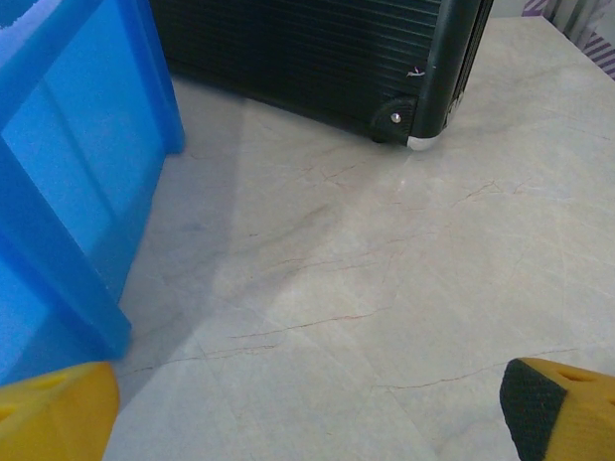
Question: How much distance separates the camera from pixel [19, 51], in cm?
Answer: Pixel [19, 51] has a depth from the camera of 11.4cm.

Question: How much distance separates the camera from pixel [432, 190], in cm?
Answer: Pixel [432, 190] has a depth from the camera of 22.8cm.

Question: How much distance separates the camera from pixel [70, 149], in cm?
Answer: Pixel [70, 149] has a depth from the camera of 14.4cm.

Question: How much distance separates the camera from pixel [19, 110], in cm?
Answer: Pixel [19, 110] has a depth from the camera of 11.7cm.

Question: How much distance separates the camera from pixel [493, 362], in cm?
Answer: Pixel [493, 362] has a depth from the camera of 16.1cm.

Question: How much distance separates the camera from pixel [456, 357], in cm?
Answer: Pixel [456, 357] has a depth from the camera of 16.3cm.

